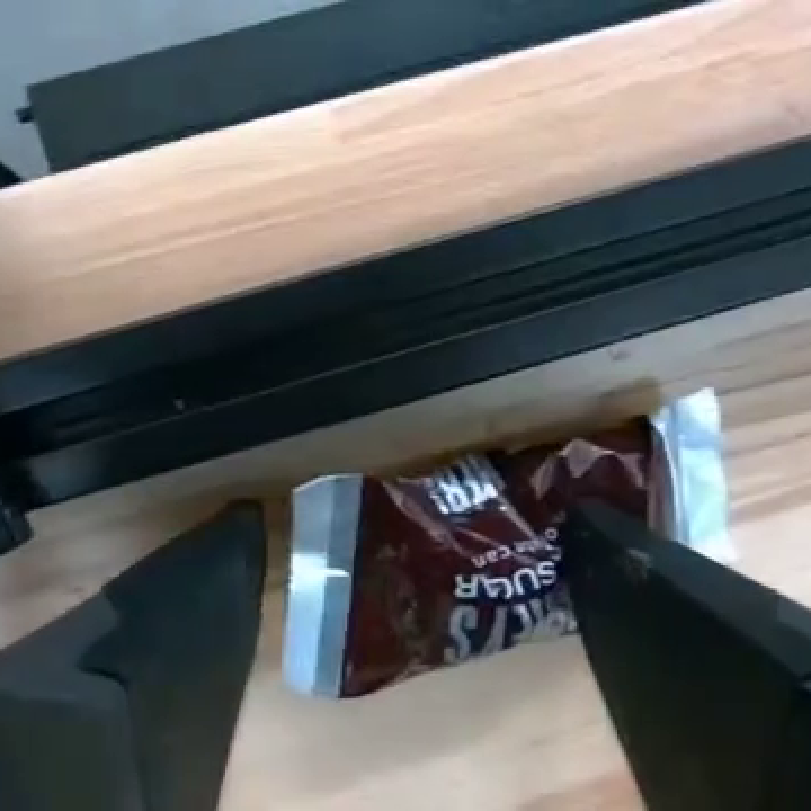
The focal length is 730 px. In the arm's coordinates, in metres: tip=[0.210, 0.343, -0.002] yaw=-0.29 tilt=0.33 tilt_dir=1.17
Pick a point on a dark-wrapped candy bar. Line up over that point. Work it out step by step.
Dark-wrapped candy bar: at (501, 571)
Spot straight below the gripper: (425, 538)
Error right in the picture ~ 0.011 m
Error up in the picture ~ -0.004 m
Picture right, in the arm's axes = (cos(yaw), sin(yaw)) = (cos(-0.29), sin(-0.29)) = (0.958, -0.286)
Picture up, in the arm's axes = (-sin(yaw), cos(yaw)) = (0.286, 0.958)
Move = error right * picture right + error up * picture up = 0.011 * (0.958, -0.286) + (-0.004) * (0.286, 0.958) = (0.009, -0.007) m
Target = tip + move = (0.210, 0.343) + (0.009, -0.007) = (0.219, 0.336) m
Distance to move = sqrt(0.009**2 + (-0.007)**2) = 0.011 m
Already lined up (within 0.02 m)? 0.011 < 0.02, so yes
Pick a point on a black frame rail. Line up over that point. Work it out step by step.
Black frame rail: at (489, 293)
Spot straight below the gripper: (425, 538)
Error right in the picture ~ 0.006 m
Error up in the picture ~ 0.034 m
Picture right, in the arm's axes = (cos(yaw), sin(yaw)) = (cos(-0.29), sin(-0.29)) = (0.958, -0.286)
Picture up, in the arm's axes = (-sin(yaw), cos(yaw)) = (0.286, 0.958)
Move = error right * picture right + error up * picture up = 0.006 * (0.958, -0.286) + 0.034 * (0.286, 0.958) = (0.015, 0.031) m
Target = tip + move = (0.210, 0.343) + (0.015, 0.031) = (0.225, 0.374) m
Distance to move = sqrt(0.015**2 + 0.031**2) = 0.034 m
Already lined up (within 0.02 m)? 0.034 >= 0.02, so no
